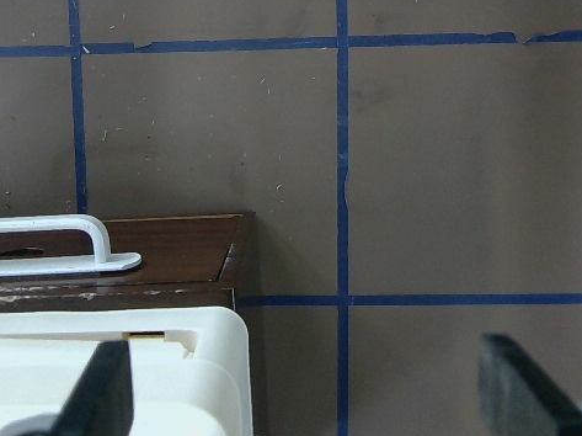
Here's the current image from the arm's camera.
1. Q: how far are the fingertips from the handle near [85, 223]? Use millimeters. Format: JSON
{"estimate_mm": 263}
